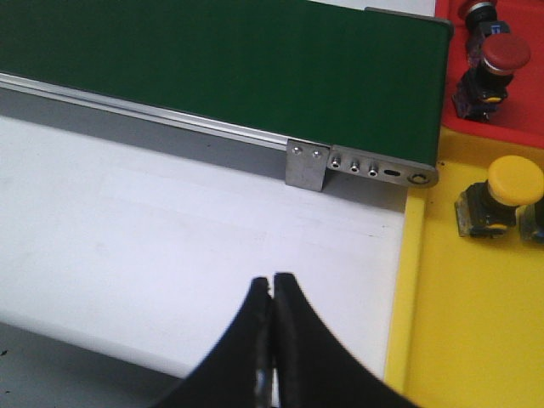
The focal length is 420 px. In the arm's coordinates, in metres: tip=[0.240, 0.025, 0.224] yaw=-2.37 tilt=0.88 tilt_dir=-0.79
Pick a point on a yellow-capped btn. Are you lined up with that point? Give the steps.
Yellow-capped btn: pixel (498, 197)
Spot straight below the gripper: (284, 386)
Offset right in the picture: about 0.151 m
Offset up in the picture: about 0.110 m
Picture right, in the arm's axes = (cos(yaw), sin(yaw)) = (cos(-2.37), sin(-2.37)) = (-0.717, -0.697)
Picture up, in the arm's axes = (-sin(yaw), cos(yaw)) = (0.697, -0.717)
Move = offset right * picture right + offset up * picture up = 0.151 * (-0.717, -0.697) + 0.110 * (0.697, -0.717) = (-0.032, -0.184) m
Goal = tip + move = (0.240, 0.025) + (-0.032, -0.184) = (0.208, -0.159) m
Length of the move = sqrt((-0.032)^2 + (-0.184)^2) = 0.187 m
Lined up (within 0.02 m)? 0.187 >= 0.02, so no
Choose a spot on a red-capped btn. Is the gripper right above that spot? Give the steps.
Red-capped btn: pixel (494, 70)
Spot straight below the gripper: (284, 386)
Offset right in the picture: about 0.179 m
Offset up in the picture: about 0.229 m
Picture right, in the arm's axes = (cos(yaw), sin(yaw)) = (cos(-2.37), sin(-2.37)) = (-0.717, -0.697)
Picture up, in the arm's axes = (-sin(yaw), cos(yaw)) = (0.697, -0.717)
Move = offset right * picture right + offset up * picture up = 0.179 * (-0.717, -0.697) + 0.229 * (0.697, -0.717) = (0.031, -0.289) m
Goal = tip + move = (0.240, 0.025) + (0.031, -0.289) = (0.271, -0.264) m
Length of the move = sqrt(0.031^2 + (-0.289)^2) = 0.291 m
Lined up (within 0.02 m)? 0.291 >= 0.02, so no
